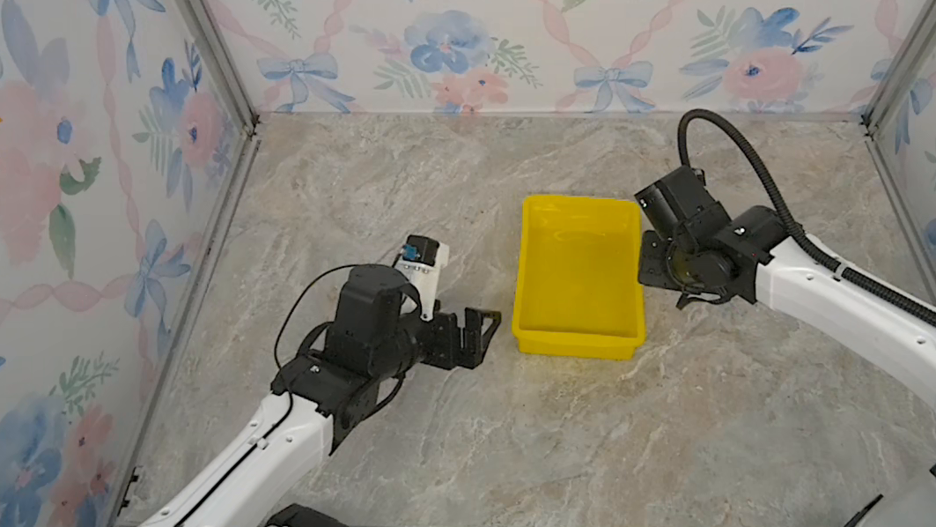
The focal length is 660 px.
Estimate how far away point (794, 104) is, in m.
1.248
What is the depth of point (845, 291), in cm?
53.0
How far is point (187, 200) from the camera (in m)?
1.074
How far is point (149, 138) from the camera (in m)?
0.962
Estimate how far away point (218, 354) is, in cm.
93.8
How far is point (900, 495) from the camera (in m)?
0.580
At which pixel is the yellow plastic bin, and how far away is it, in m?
(578, 297), 0.994 m
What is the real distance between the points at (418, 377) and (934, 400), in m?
0.635
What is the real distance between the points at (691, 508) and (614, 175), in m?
0.534
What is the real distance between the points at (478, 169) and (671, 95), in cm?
38.9
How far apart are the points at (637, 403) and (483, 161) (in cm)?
48.7
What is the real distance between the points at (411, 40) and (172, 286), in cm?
55.3
